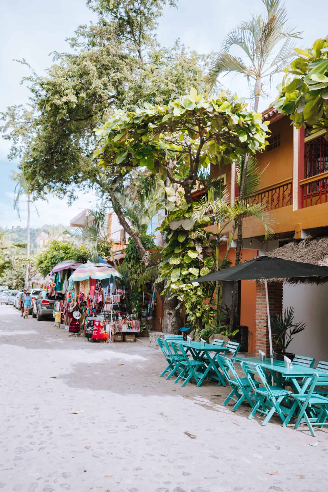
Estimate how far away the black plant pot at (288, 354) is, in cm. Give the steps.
Endpoints: (273, 355), (294, 357)
Actual size ≈ 36.0 cm
Size in pixels = √((294 − 273)² + (357 − 355)²) = 21 px
Focal length ≈ 400 px
Depth = focal length × actual size ÷ size in pixels = 400 × 36.0 ÷ 21 = 685.7 cm
